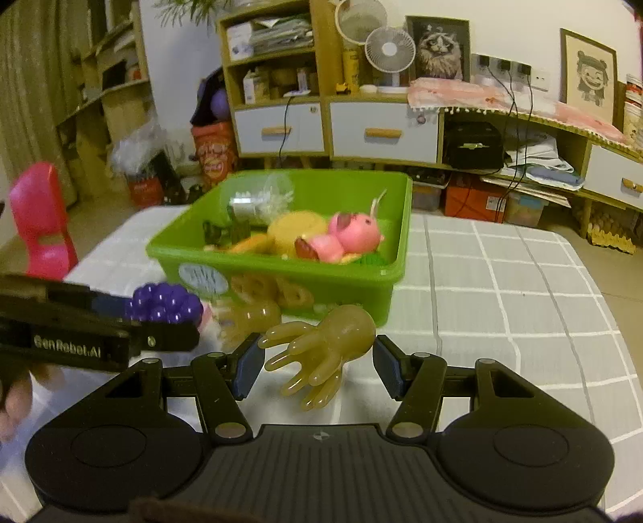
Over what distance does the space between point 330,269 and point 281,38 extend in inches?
37.35

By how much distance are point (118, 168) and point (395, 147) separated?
113.1 cm

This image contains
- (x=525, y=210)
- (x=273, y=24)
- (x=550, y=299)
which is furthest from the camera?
(x=525, y=210)

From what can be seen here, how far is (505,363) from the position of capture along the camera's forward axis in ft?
0.65

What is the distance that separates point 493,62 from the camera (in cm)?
76.2

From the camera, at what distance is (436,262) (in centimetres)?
31.0

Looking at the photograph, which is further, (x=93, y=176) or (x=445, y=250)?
(x=93, y=176)

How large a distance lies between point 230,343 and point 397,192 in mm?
263

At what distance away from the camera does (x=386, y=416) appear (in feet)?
0.60

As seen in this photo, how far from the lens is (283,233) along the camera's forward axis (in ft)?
1.04

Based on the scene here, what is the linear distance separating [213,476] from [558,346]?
0.28 metres

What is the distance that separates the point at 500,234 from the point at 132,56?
7.176 feet

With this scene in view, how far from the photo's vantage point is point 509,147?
79.4 cm

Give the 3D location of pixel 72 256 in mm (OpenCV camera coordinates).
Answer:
(-547, -35, 495)

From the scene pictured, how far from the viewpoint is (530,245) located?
32.3cm

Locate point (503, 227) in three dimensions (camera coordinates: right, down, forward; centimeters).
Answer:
(25.5, -6.2, 36.1)

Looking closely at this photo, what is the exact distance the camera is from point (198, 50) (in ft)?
3.59

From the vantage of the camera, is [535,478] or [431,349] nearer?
[535,478]

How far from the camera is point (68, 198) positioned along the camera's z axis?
5.414 ft

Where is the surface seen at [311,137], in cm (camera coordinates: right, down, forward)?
(-3.2, -47.2, 98.1)

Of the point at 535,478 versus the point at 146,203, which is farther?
the point at 146,203

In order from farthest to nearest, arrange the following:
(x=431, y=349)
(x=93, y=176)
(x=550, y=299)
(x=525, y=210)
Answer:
(x=93, y=176)
(x=525, y=210)
(x=550, y=299)
(x=431, y=349)

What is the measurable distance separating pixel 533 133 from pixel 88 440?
1189mm
